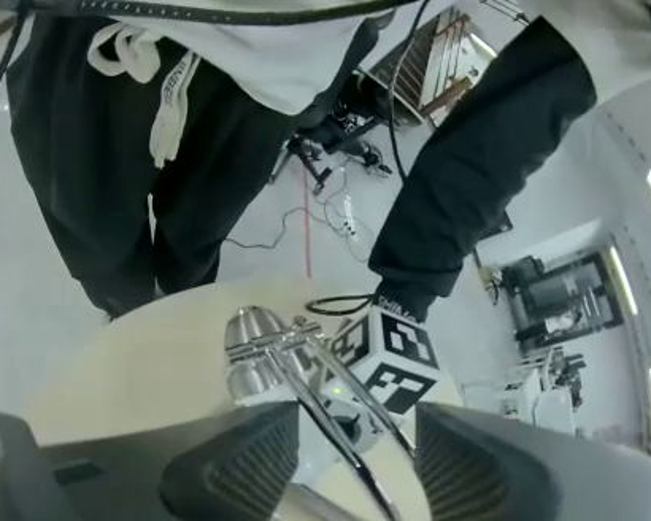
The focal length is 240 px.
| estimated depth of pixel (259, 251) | 1.3 meters |
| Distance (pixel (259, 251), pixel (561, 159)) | 4.8 meters |
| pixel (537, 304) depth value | 4.4 meters |
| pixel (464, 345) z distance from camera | 2.4 meters |
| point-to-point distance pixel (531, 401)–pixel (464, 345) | 1.3 meters |
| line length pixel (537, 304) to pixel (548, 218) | 2.8 meters |
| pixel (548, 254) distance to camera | 3.4 meters |
